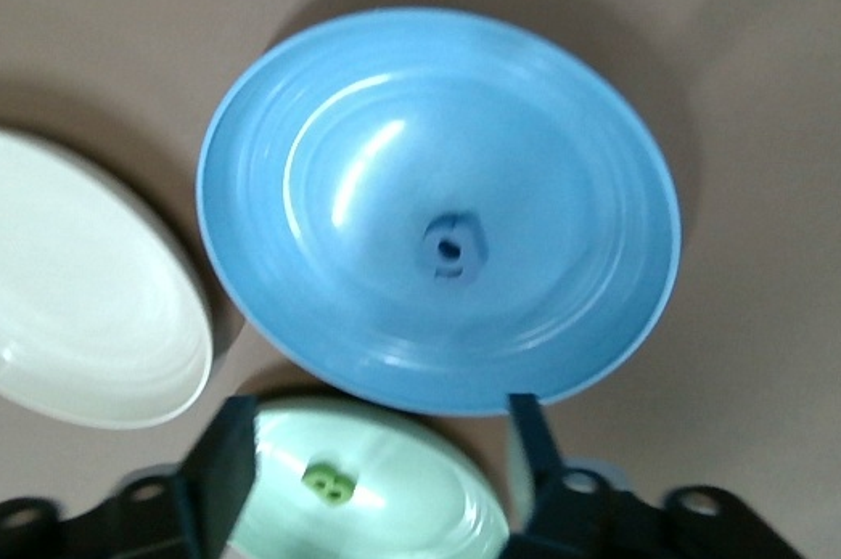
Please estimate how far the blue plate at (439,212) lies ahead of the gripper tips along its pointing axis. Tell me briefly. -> The axial distance from the jaws to the blue plate at (439,212) is 11.3cm.
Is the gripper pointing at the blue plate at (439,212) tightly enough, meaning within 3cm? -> No.
